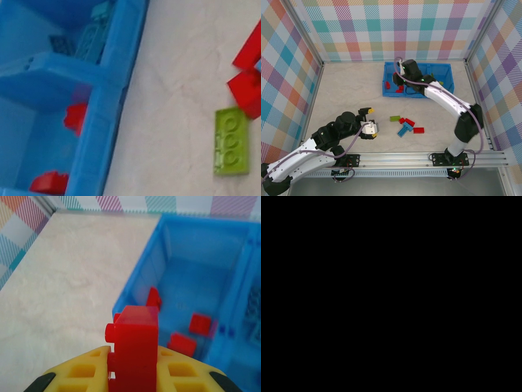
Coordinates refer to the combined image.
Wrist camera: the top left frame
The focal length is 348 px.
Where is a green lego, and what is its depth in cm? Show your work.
Location: (231, 141)
Endpoints: (231, 175), (232, 107)
Size in pixels = sqrt((232 - 231)^2 + (175 - 107)^2) = 68 px
True size ≈ 6.5 cm
Depth = focal length * true size / size in pixels = 348 * 6.5 / 68 = 33.3 cm
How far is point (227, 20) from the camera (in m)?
0.39
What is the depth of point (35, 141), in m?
0.54
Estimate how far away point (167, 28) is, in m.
0.45
